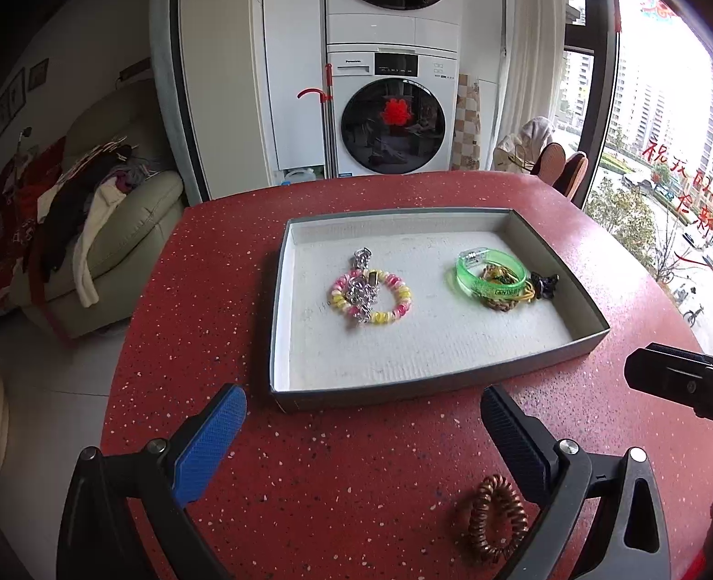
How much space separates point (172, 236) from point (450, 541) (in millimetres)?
498

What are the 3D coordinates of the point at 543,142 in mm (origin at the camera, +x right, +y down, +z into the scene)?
(711, -581, 808)

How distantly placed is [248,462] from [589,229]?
22.91 inches

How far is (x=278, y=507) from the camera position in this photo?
136 millimetres

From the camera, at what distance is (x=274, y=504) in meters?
0.137

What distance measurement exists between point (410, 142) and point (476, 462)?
1.338 metres

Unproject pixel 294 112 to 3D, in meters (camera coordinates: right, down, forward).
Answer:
(-0.282, -0.799, 1.078)

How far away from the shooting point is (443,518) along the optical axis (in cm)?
12.6

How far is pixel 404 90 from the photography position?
1021 millimetres

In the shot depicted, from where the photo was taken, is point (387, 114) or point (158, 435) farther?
point (387, 114)

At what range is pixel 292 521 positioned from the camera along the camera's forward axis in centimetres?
12.9

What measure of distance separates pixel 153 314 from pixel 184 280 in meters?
0.058

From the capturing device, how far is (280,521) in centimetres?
12.9

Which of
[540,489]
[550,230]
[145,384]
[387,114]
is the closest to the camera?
[540,489]

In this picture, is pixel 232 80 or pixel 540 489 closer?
pixel 540 489

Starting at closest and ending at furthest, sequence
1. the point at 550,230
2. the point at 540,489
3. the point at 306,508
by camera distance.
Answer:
the point at 540,489 → the point at 306,508 → the point at 550,230

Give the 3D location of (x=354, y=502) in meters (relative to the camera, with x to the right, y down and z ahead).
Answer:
(-0.002, 0.131, 0.139)

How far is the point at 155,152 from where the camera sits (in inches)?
36.03

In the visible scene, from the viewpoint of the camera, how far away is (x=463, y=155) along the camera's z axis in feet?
4.307

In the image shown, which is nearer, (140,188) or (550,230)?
(550,230)

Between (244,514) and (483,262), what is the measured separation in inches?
12.57

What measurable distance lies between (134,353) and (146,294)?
3.64 inches

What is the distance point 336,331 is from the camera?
0.233 m
